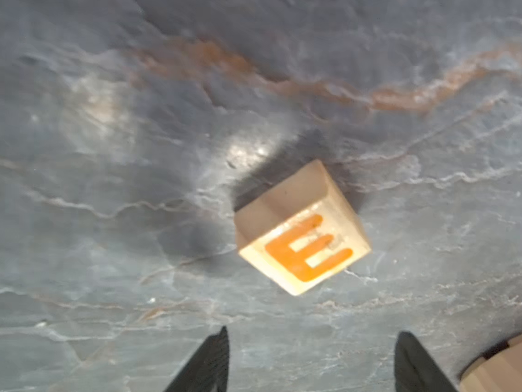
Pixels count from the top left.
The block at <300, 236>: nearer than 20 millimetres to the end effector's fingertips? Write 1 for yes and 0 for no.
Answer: 0
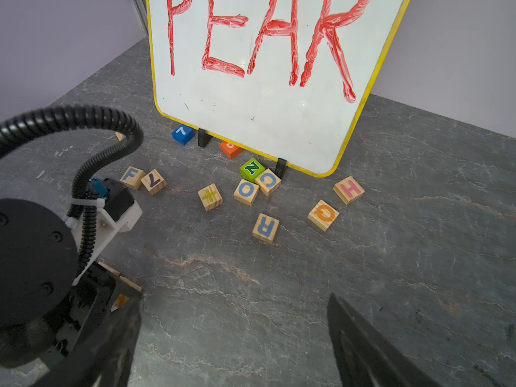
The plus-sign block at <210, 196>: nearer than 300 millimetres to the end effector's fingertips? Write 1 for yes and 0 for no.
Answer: 1
